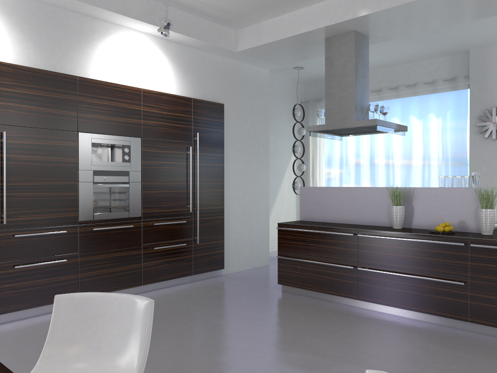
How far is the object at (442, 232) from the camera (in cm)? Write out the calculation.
Edge pixels: (428, 230), (457, 232)
Physical size ≈ 28.2 cm
Size in the image = sqrt((457 - 428)^2 + (232 - 230)^2) = 29 px
Focal length ≈ 430 px
Distance = focal length * physical size / size in the image = 430 * 28.2 / 29 = 418.1 cm
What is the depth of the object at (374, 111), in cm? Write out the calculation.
Edge pixels: (374, 103), (373, 118)
Physical size ≈ 19.0 cm
Size in the image = sqrt((374 - 373)^2 + (118 - 103)^2) = 15 px
Distance = focal length * physical size / size in the image = 430 * 19.0 / 15 = 544.7 cm
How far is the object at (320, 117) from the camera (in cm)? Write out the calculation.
Edge pixels: (320, 109), (320, 124)
Physical size ≈ 20.4 cm
Size in the image = 124 - 109 = 15 px
Distance = focal length * physical size / size in the image = 430 * 20.4 / 15 = 584.8 cm
